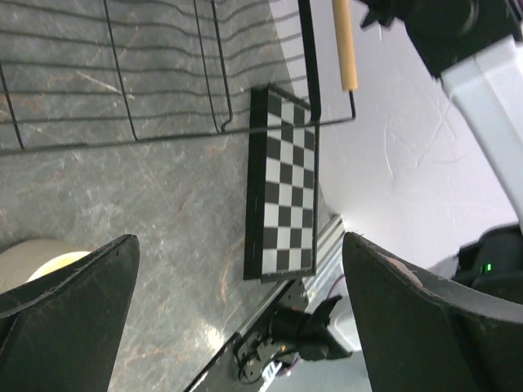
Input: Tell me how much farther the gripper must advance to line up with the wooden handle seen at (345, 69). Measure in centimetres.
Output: Estimated 30.2cm.
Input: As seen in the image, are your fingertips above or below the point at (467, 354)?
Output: The fingertips appear above the point at (467, 354) in the image.
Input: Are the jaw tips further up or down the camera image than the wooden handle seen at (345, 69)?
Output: The jaw tips are further down in the camera image.
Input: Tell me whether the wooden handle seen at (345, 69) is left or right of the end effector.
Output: From what I can see, right.
